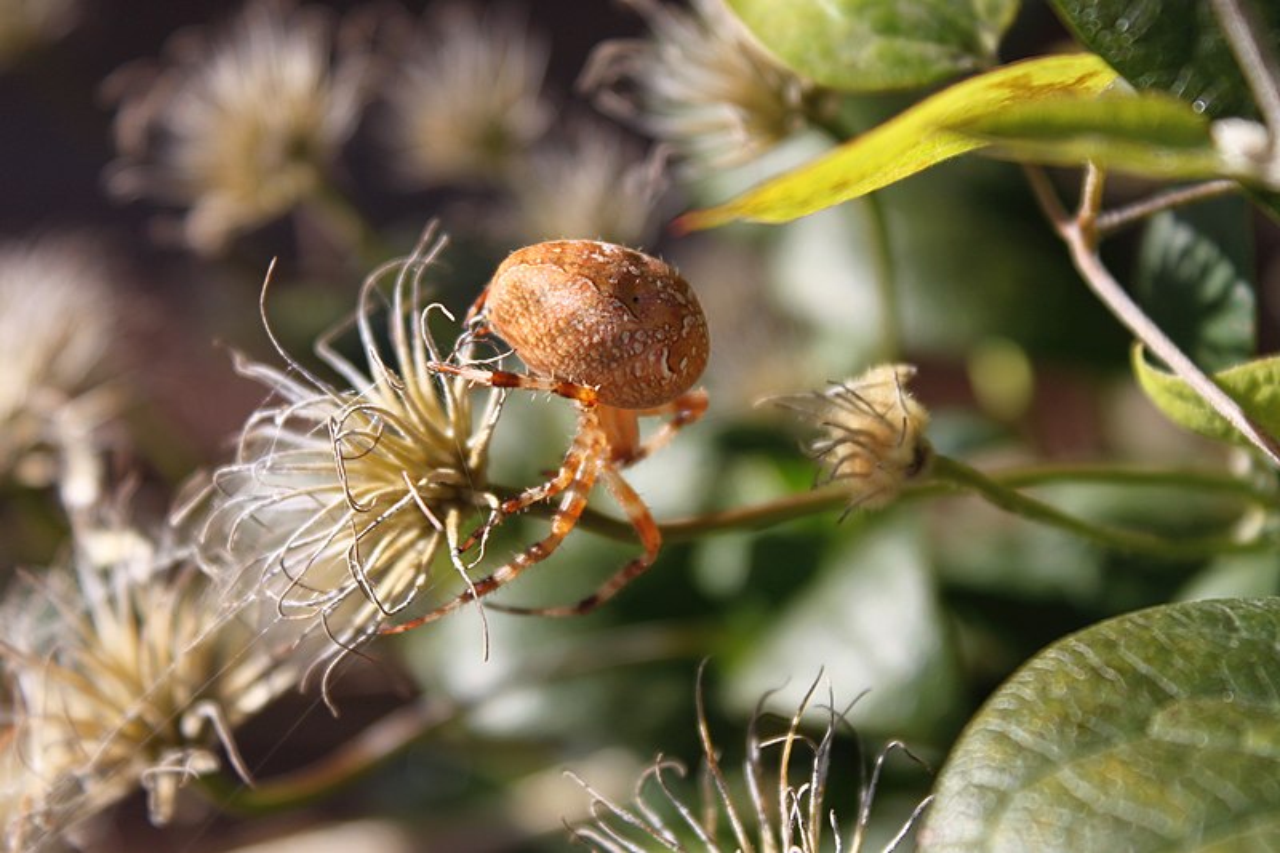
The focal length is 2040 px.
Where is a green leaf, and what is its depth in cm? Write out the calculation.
Location: (906, 140)
Opposite edges: (679, 229), (1098, 60)
Apparent span = √((1098 - 679)² + (229 - 60)²) = 452 px
Actual span ≈ 2.4 cm
Depth = focal length × actual span / apparent span = 2040 × 2.4 / 452 = 10.8 cm
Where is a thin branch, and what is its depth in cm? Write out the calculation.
Location: (1084, 525)
Opposite edges: (933, 474), (1253, 548)
Apparent span = √((1253 - 933)² + (548 - 474)²) = 328 px
Actual span ≈ 2.1 cm
Depth = focal length × actual span / apparent span = 2040 × 2.1 / 328 = 13.1 cm
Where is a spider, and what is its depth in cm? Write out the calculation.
Location: (604, 372)
Opposite edges: (549, 615), (613, 247)
Apparent span = √((613 - 549)² + (615 - 247)²) = 374 px
Actual span ≈ 2.3 cm
Depth = focal length × actual span / apparent span = 2040 × 2.3 / 374 = 12.5 cm
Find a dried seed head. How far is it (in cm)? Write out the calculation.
Location: (351, 482)
Opposite edges: (280, 642), (440, 239)
Apparent span = √((440 - 280)² + (642 - 239)²) = 434 px
Actual span ≈ 2.8 cm
Depth = focal length × actual span / apparent span = 2040 × 2.8 / 434 = 13.2 cm
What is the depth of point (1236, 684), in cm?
10.7
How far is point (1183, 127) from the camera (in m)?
0.097
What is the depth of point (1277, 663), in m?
0.109
